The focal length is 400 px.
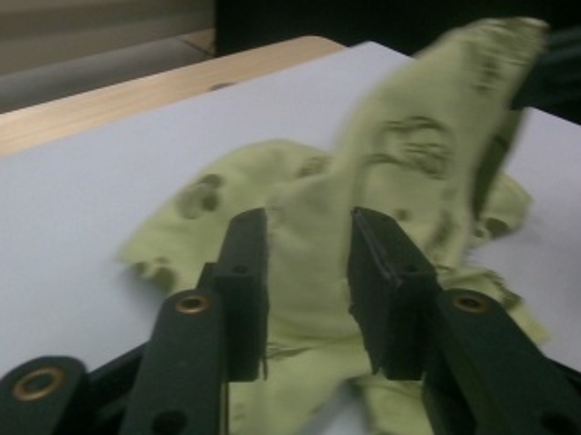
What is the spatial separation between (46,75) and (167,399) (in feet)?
6.457

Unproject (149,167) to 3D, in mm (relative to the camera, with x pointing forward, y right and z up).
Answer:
(292, -106, 38)

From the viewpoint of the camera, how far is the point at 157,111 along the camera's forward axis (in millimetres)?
351

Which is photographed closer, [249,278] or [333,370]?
[249,278]

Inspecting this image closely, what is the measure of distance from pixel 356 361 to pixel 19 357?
0.158m

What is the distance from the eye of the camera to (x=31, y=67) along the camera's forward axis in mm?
1223

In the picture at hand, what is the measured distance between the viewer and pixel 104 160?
0.956ft

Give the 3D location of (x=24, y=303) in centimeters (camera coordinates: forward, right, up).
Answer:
(19.8, -13.9, -4.5)

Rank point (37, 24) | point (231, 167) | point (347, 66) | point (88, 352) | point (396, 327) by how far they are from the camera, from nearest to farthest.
point (396, 327) < point (88, 352) < point (231, 167) < point (347, 66) < point (37, 24)

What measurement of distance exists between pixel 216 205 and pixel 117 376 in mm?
174

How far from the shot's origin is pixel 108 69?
5.724 ft

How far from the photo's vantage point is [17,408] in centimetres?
5.0

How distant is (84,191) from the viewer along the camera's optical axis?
26.4cm

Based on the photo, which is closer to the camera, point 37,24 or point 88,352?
point 88,352

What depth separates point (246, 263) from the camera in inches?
3.04

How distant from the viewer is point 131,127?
32.7cm

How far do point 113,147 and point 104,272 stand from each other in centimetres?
12.6
